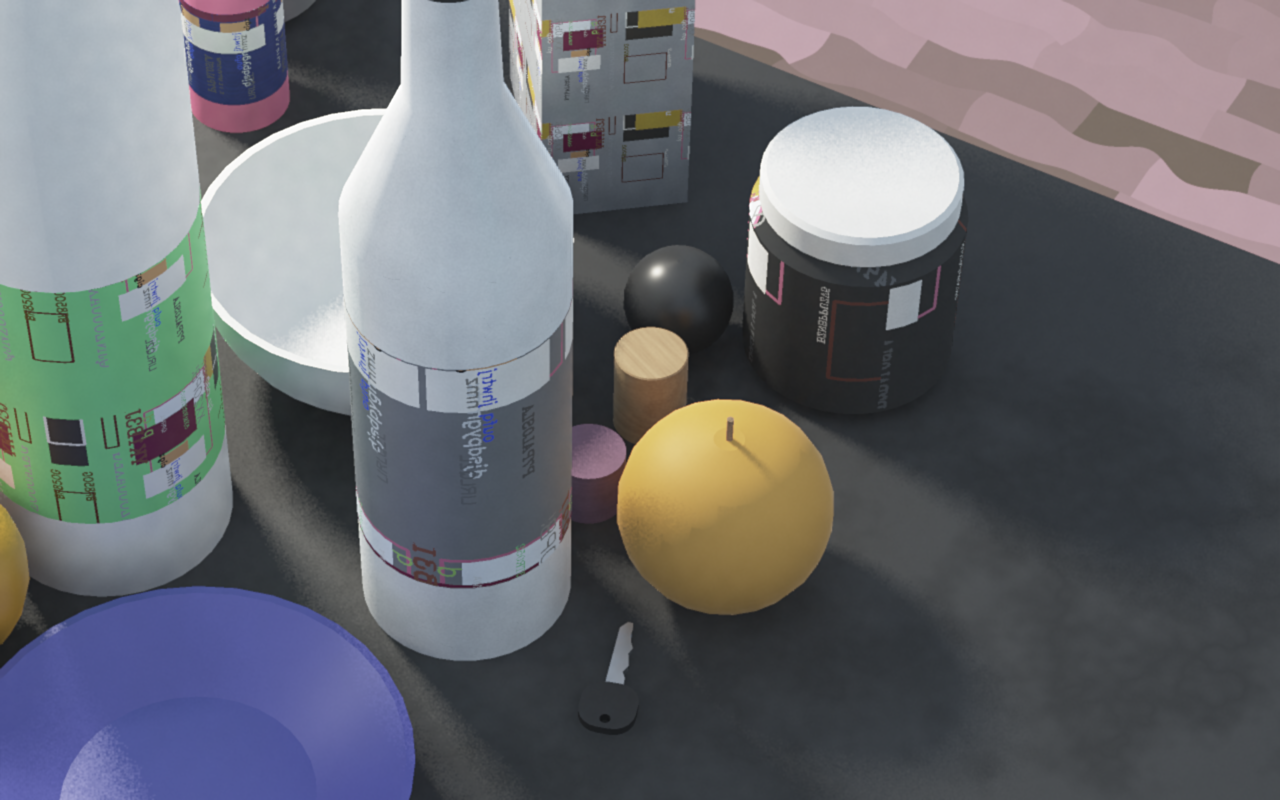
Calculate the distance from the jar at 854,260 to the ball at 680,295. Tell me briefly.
Best guess: 8.2cm.
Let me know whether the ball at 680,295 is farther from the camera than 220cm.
Nope
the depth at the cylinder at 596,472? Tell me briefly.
Roughly 118.9cm.
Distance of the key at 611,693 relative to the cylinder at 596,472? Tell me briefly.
Close to 8.9cm.
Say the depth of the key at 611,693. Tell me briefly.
Looks like 114.6cm.
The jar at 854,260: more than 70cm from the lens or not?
Yep
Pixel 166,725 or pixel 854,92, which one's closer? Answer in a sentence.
It's pixel 166,725.
